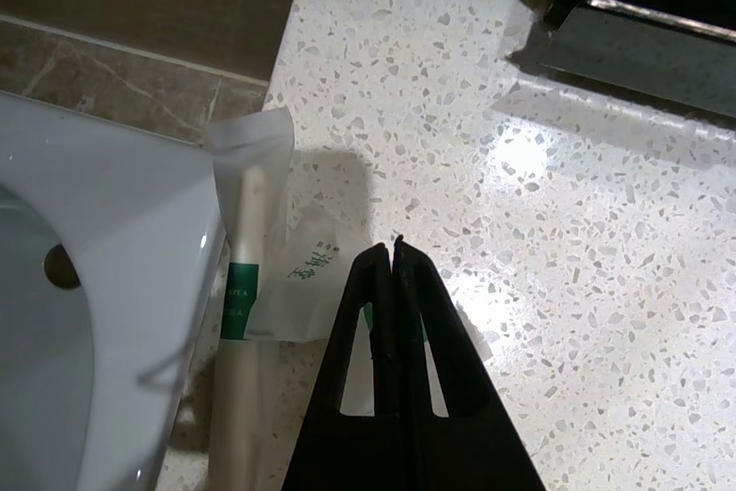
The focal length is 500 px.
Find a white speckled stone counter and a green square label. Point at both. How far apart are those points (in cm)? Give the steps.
White speckled stone counter: at (628, 309), depth ≈ 20.0 cm
Green square label: at (243, 295), depth ≈ 18.3 cm
Offset in the image plane ≈ 15.0 cm
Depth offset = 20.0 − 18.3 = 1.7 cm
Distance = √(offset in the image plane² + depth offset²) = √(15.0² + 1.7²) = 15.1 cm
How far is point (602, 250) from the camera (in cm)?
20.0
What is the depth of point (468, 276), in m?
0.20
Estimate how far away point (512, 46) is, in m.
0.20
